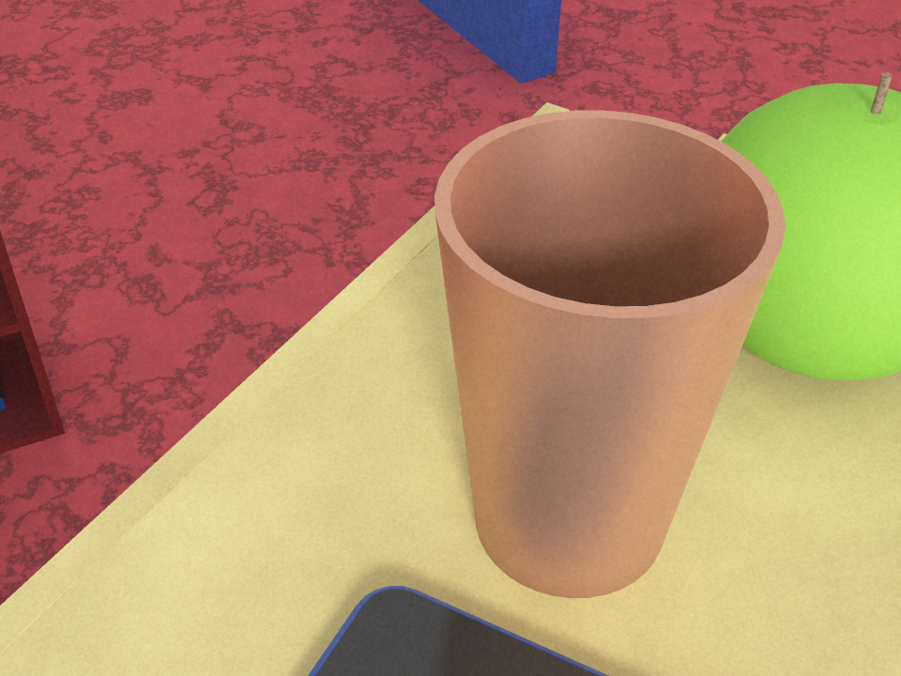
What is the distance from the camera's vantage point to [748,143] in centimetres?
29.0

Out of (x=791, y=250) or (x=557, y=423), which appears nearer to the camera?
(x=557, y=423)

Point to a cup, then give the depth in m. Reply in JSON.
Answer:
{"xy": [586, 377], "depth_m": 0.206}

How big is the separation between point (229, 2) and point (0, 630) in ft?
9.143

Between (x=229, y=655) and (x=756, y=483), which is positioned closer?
(x=229, y=655)

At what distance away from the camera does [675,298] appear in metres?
0.254

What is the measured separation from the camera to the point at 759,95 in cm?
255.4

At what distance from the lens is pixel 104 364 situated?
191.1 cm

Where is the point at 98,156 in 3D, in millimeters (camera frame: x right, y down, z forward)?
(-718, -370, 2359)

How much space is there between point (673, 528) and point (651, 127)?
0.326ft

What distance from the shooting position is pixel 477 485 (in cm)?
25.7

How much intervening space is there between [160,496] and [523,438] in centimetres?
10.6

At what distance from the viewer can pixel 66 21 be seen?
2.781m

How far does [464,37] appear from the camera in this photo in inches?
107.32

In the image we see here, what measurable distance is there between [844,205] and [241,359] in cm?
171.3

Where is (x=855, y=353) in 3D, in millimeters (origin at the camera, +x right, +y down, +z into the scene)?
(99, 4, 283)

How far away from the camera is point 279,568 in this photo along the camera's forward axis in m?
0.270

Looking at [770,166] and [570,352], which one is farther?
[770,166]
